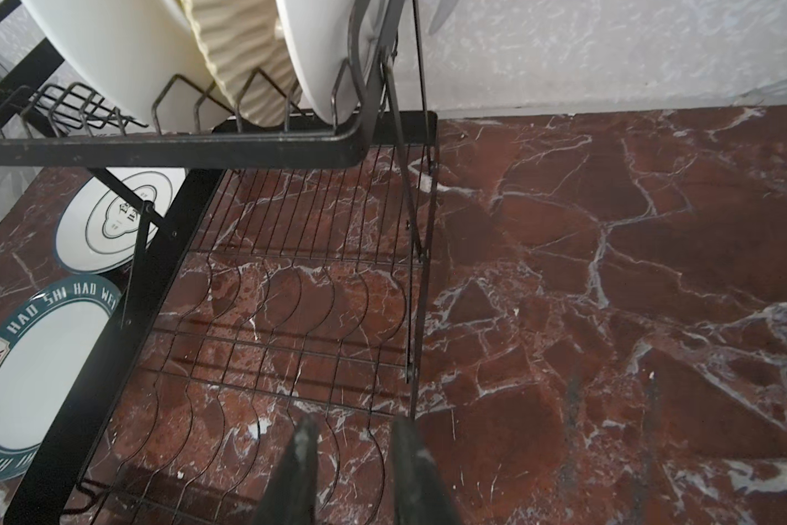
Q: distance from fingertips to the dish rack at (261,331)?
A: ~31.3cm.
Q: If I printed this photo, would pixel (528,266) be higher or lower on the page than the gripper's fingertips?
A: Higher.
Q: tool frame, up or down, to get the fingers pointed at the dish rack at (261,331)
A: Down.
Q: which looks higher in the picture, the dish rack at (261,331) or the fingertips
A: The dish rack at (261,331).
